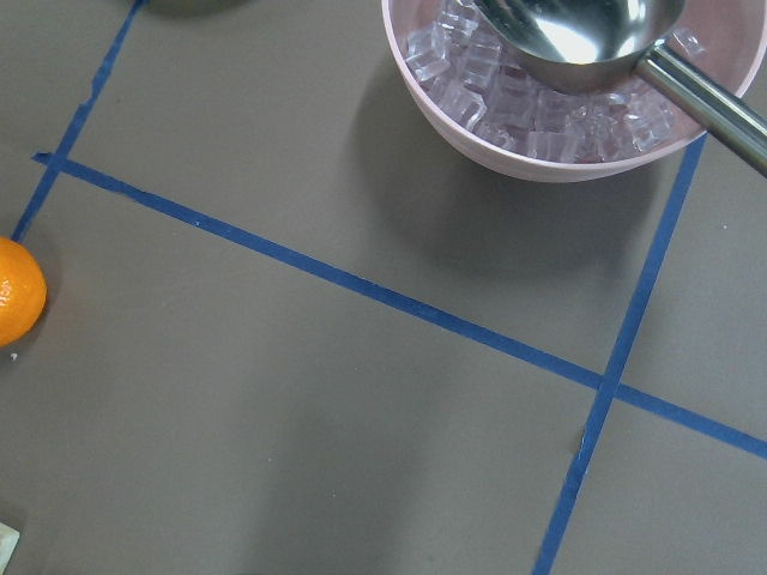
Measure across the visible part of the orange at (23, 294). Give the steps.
Real span ≈ 5.6 cm
Opposite edges: (23, 247), (23, 334)
Apparent span = 334 - 247 = 87 px
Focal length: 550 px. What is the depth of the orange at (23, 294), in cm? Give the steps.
Depth = focal length · real span / apparent span = 550 · 5.6 / 87 = 35.4 cm
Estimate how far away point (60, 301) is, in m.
0.372
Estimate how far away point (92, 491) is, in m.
0.351
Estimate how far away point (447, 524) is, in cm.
33.7
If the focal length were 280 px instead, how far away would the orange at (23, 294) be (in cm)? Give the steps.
Depth = focal length · real span / apparent span = 280 · 5.6 / 87 = 18.0 cm
